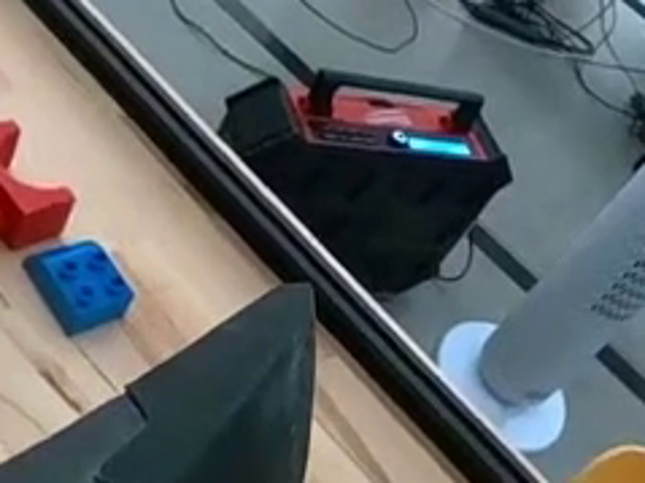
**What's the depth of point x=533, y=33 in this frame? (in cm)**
303.2cm

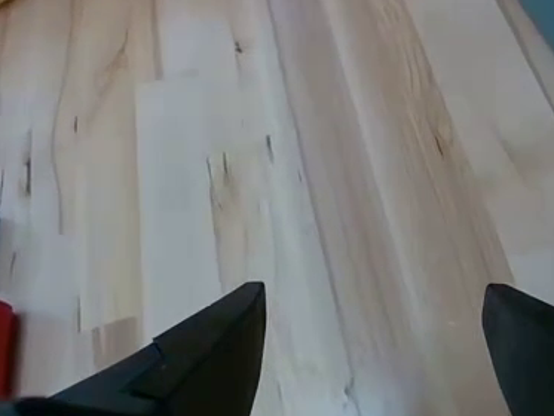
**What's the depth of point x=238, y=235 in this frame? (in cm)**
24.8cm

